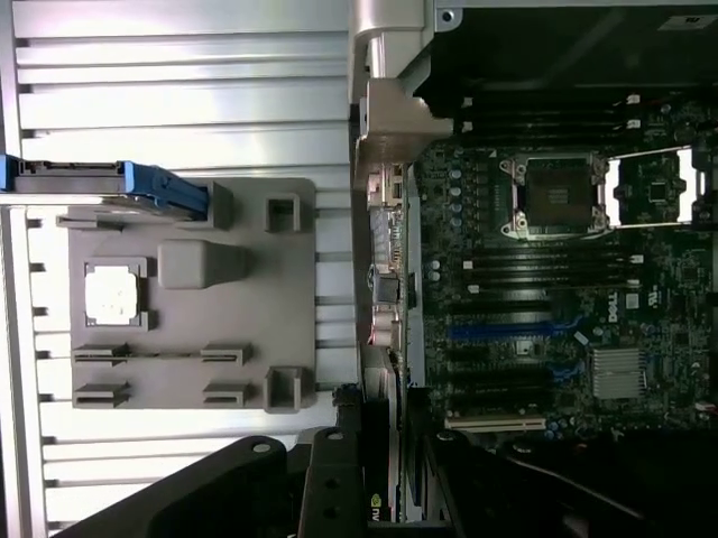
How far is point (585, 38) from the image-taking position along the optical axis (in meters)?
0.290

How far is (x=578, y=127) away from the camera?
15.01 inches

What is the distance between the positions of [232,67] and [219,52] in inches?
0.73

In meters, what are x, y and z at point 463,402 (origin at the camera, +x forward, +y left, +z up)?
(0.389, -0.094, -0.114)

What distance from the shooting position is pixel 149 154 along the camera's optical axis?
0.395 m

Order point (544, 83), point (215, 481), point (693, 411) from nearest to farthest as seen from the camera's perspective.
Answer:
point (215, 481)
point (544, 83)
point (693, 411)

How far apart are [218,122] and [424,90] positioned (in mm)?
184

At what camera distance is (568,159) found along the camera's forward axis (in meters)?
0.383

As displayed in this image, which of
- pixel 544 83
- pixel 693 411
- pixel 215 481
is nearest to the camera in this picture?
pixel 215 481

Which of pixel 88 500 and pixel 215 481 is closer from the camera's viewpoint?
pixel 215 481

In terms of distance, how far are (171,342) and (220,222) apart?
0.118 metres

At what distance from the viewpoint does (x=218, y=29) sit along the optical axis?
0.391 meters

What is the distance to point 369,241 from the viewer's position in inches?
15.11

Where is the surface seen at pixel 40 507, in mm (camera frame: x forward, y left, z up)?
(405, 294, -216)

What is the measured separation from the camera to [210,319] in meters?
0.392

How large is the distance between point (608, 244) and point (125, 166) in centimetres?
37.8

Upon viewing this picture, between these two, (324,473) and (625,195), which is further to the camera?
(625,195)

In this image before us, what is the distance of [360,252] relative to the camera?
0.387 metres

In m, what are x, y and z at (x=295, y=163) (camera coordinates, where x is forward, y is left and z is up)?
(0.397, 0.056, 0.100)

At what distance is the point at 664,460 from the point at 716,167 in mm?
261

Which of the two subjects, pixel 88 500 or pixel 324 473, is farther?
pixel 88 500

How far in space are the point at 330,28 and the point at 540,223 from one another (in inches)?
10.01

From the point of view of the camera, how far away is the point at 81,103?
0.392 m
